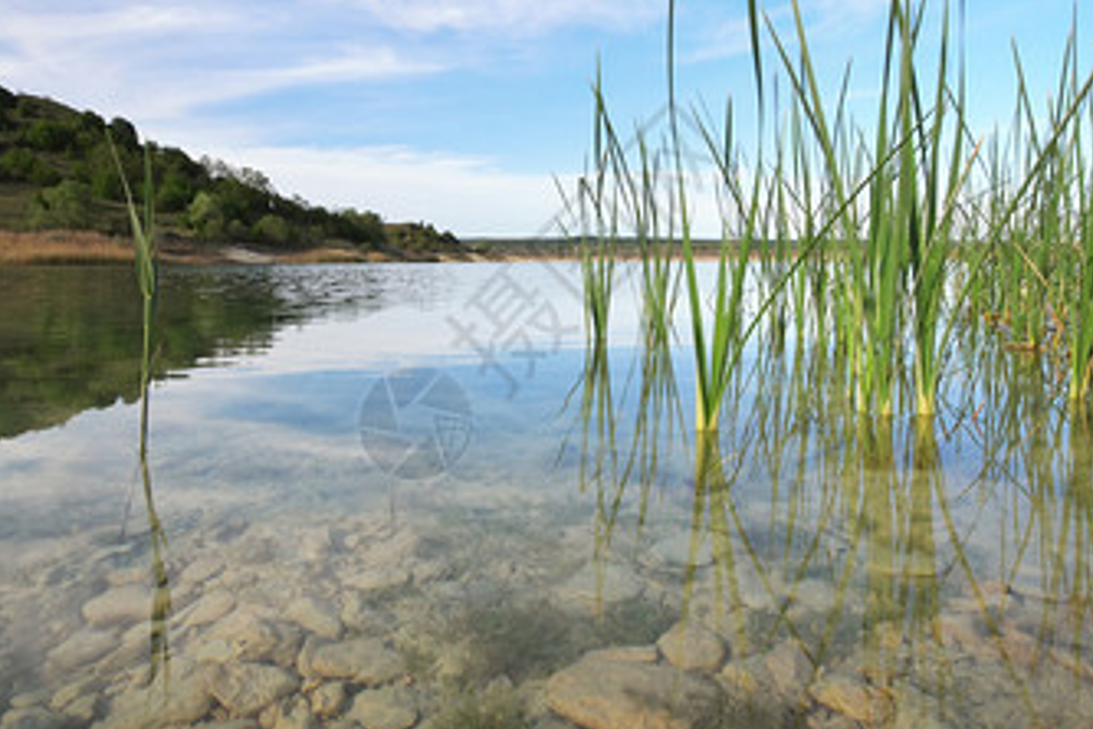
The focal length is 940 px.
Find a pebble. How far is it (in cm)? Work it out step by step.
Location: (635, 701)
Edges: (546, 691), (713, 714)
Size in the image = sqrt((713 - 546)^2 + (714 - 691)^2) = 169 px
True size ≈ 18.0 cm
Depth = focal length * true size / size in the image = 940 * 18.0 / 169 = 100.1 cm
